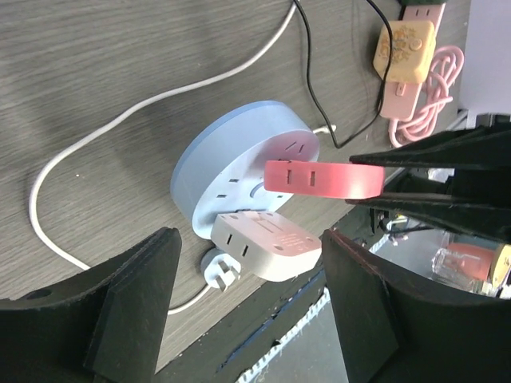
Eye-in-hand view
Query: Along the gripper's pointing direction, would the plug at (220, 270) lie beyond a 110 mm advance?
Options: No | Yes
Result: No
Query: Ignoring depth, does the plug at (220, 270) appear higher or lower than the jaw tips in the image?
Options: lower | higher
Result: lower
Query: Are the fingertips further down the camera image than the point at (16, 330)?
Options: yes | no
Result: no
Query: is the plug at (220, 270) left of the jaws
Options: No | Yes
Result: Yes
